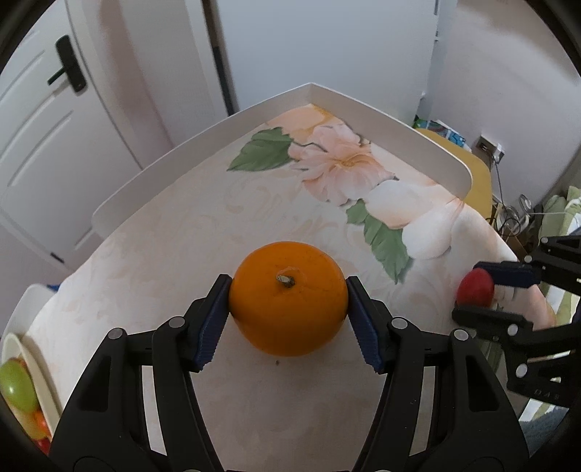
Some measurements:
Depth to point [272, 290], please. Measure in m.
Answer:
About 0.090 metres
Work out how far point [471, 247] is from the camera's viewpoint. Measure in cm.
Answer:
About 13.7 centimetres
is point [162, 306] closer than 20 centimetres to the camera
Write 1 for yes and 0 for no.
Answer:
1
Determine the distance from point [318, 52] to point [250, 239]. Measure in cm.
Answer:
About 31.4 centimetres
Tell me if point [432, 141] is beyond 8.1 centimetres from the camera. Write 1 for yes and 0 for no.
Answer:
1
